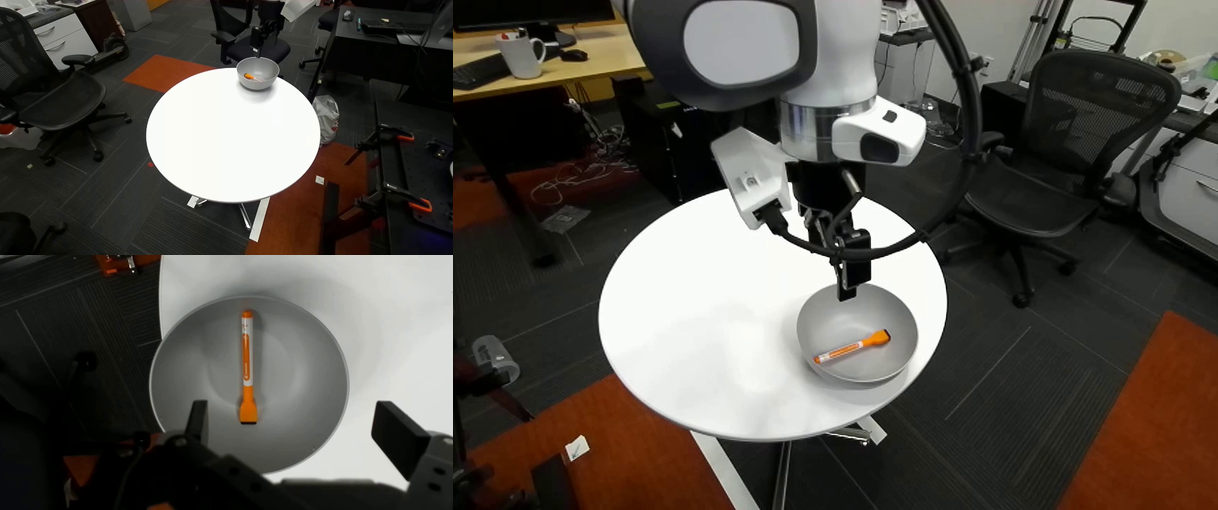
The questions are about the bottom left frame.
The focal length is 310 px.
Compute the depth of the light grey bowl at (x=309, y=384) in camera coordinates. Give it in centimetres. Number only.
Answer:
31.3
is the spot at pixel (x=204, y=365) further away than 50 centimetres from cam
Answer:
No
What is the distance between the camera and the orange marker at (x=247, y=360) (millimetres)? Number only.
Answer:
308
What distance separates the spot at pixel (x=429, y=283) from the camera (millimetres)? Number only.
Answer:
278
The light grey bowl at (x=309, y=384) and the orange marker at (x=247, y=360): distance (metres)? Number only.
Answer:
0.068
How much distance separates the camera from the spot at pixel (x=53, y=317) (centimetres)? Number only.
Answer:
106.3
